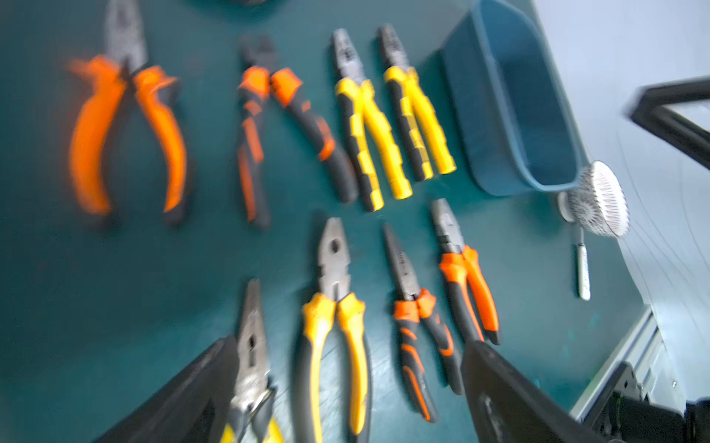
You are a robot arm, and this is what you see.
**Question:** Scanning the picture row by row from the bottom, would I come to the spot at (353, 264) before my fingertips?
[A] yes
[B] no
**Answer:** B

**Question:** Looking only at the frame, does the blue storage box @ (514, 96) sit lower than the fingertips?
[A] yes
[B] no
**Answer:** B

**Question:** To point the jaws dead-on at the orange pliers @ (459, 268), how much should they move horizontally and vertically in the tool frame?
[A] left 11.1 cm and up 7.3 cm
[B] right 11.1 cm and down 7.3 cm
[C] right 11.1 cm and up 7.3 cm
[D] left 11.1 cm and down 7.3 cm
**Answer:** B

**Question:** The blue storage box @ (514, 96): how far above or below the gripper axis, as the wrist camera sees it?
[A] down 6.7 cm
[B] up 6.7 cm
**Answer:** B

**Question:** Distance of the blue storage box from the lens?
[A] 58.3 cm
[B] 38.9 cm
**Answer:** B

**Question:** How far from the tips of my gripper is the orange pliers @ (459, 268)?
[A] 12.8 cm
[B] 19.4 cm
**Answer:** B

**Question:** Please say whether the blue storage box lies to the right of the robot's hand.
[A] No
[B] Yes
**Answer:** B

